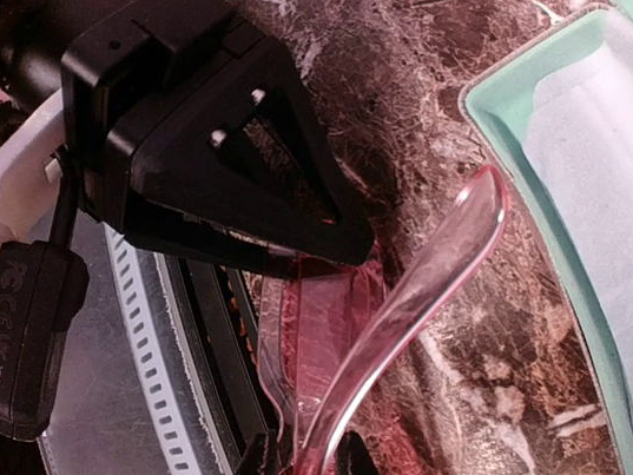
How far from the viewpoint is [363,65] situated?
164 mm

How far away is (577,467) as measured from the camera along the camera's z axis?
10.4 centimetres

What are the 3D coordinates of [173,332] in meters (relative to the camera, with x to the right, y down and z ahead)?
(-0.085, 0.057, 0.227)

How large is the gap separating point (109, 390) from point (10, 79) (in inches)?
10.29

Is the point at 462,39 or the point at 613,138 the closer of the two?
the point at 613,138

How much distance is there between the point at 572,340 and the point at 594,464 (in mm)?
47

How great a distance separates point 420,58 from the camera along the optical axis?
0.148 meters

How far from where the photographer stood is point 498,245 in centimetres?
12.9

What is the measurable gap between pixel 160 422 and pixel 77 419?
0.177 metres

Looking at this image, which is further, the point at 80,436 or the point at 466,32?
the point at 80,436

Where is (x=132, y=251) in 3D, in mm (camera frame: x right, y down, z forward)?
(-128, 10, 261)

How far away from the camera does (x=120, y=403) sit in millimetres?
271

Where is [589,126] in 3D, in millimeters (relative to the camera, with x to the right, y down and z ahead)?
(89, -36, 107)

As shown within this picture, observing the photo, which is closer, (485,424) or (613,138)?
(613,138)

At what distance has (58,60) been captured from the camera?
0.099 metres

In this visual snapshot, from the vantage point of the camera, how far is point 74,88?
8.2 centimetres

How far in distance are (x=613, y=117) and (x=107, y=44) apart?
0.480 feet

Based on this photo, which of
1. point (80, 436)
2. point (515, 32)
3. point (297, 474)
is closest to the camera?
point (297, 474)

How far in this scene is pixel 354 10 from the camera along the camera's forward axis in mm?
167

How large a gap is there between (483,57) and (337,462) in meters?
0.140

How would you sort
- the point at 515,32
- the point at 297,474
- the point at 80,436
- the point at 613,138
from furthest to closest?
the point at 80,436
the point at 515,32
the point at 613,138
the point at 297,474

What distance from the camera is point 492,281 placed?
13.0 cm

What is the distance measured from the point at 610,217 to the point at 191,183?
0.125m
